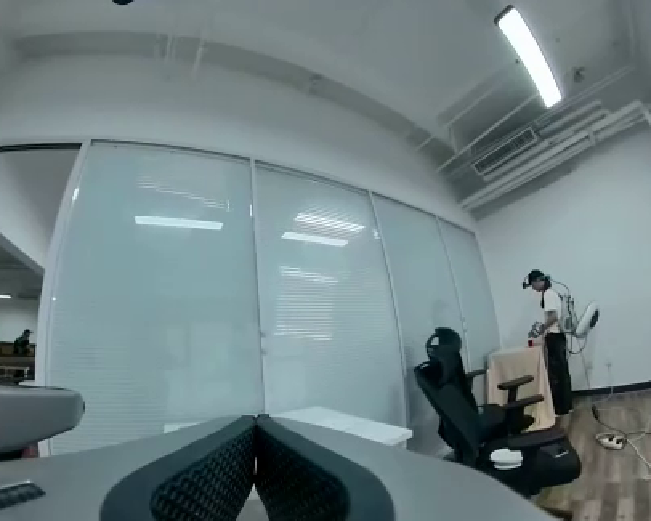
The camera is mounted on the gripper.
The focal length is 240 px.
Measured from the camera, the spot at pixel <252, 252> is 134.5 cm away.
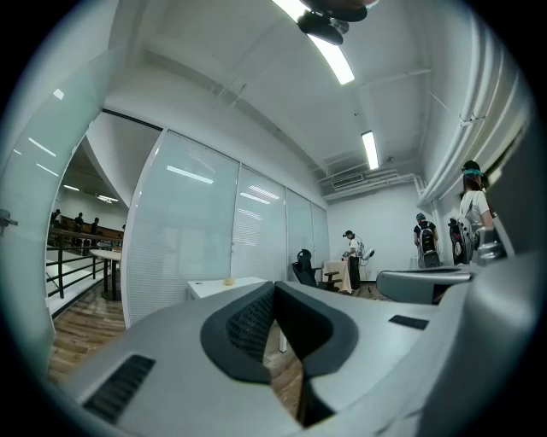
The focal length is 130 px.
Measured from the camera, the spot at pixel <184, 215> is 117.6 cm away.
